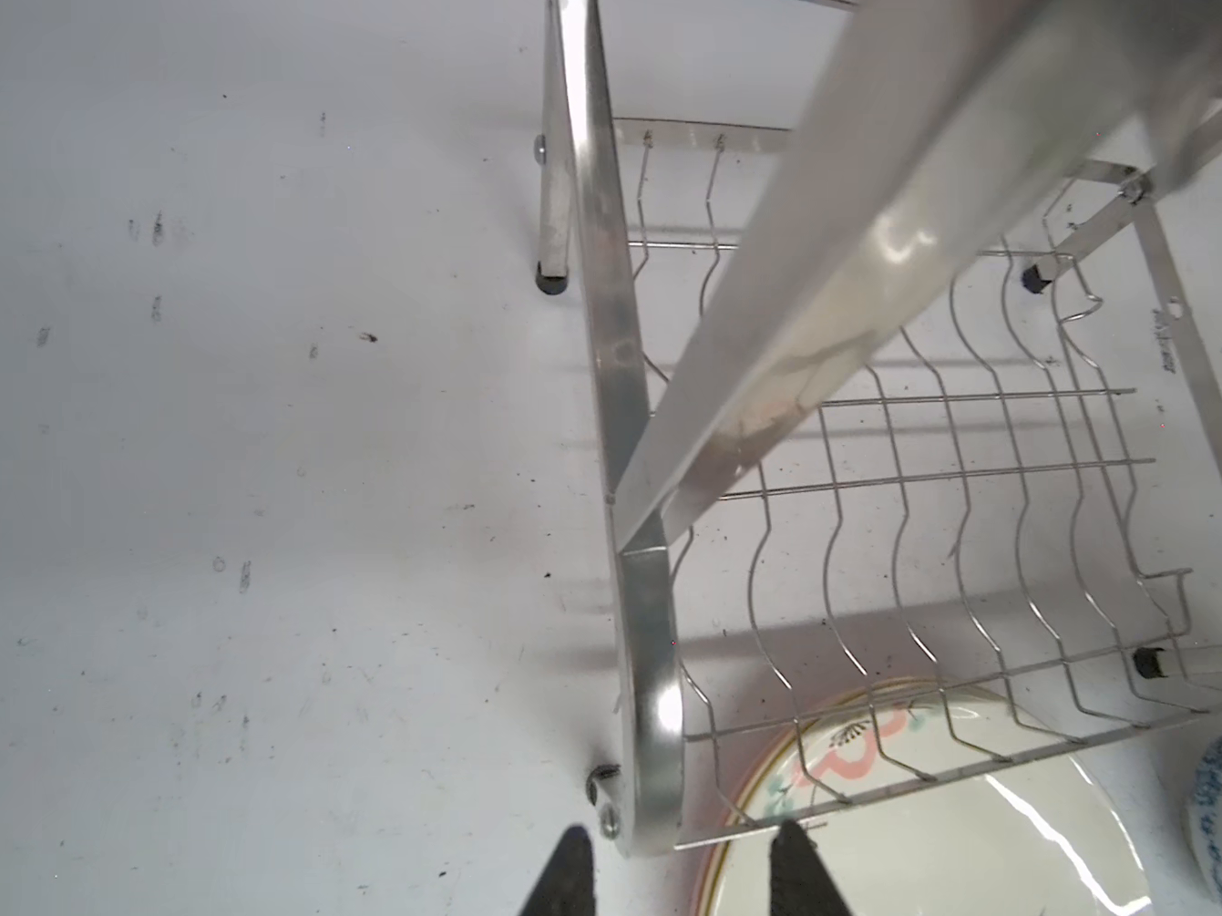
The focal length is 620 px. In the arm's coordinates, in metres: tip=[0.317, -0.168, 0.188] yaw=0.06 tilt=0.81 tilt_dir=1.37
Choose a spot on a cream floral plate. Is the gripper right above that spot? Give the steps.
Cream floral plate: at (990, 878)
Where the gripper would land: (624, 810)
Error right in the picture ≈ 0.179 m
Error up in the picture ≈ -0.047 m
Picture right, in the arm's axes = (cos(yaw), sin(yaw)) = (cos(0.06), sin(0.06)) = (0.998, 0.060)
Picture up, in the arm's axes = (-sin(yaw), cos(yaw)) = (-0.060, 0.998)
Move = error right × picture right + error up × picture up = 0.179 × (0.998, 0.060) + (-0.047) × (-0.060, 0.998) = (0.181, -0.036) m
Target = tip + move = (0.317, -0.168) + (0.181, -0.036) = (0.498, -0.204) m
Distance to move = √(0.181² + (-0.036)²) = 0.185 m
Lined up (within 0.02 m)? 0.185 ≥ 0.02, so no
